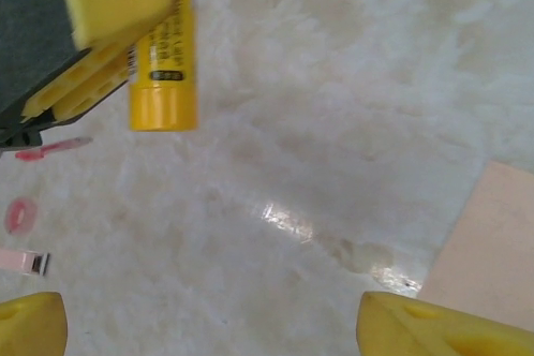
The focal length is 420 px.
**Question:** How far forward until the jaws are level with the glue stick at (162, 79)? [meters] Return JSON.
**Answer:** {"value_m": 0.070}

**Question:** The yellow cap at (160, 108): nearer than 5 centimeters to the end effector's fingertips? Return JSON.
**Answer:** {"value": false}

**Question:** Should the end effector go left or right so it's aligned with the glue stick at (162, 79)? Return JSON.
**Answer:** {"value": "left"}

